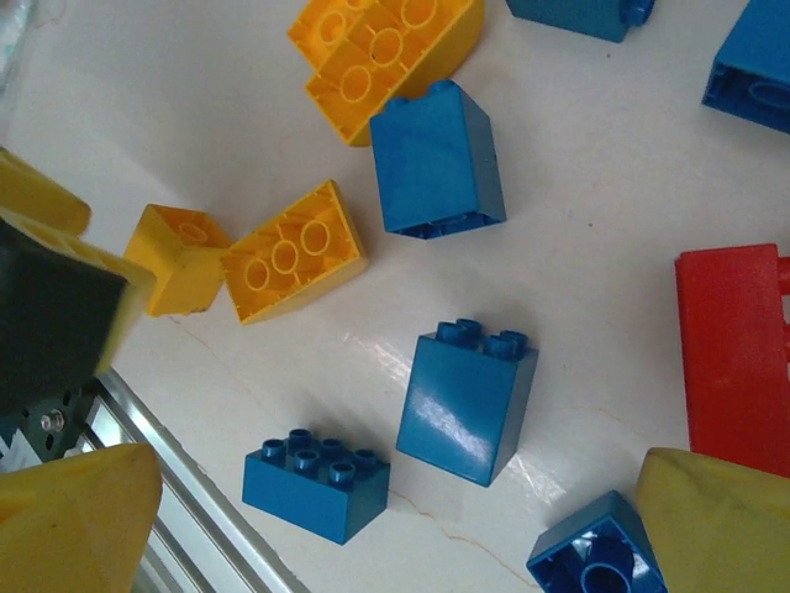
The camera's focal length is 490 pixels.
Input: Scanning this photo from top to bottom, which of the red lego at (731, 289) or the blue brick at (470, 383) do you reach last?
A) the red lego
B) the blue brick
Output: B)
Input: After trading the spots of the blue brick at (470, 383) and the red lego at (731, 289), which way would the blue brick at (470, 383) have moved in the picture, right or left?
A) right
B) left
Output: A)
Input: Suppose a straight sweep across the picture passes the red lego at (731, 289) and then the blue brick at (470, 383). Does it end on the left or right side?
A) right
B) left
Output: B)
Input: Compared with the red lego at (731, 289), does the small blue lego at (440, 188) have more room between it and the photo's bottom edge?
A) yes
B) no
Output: A)
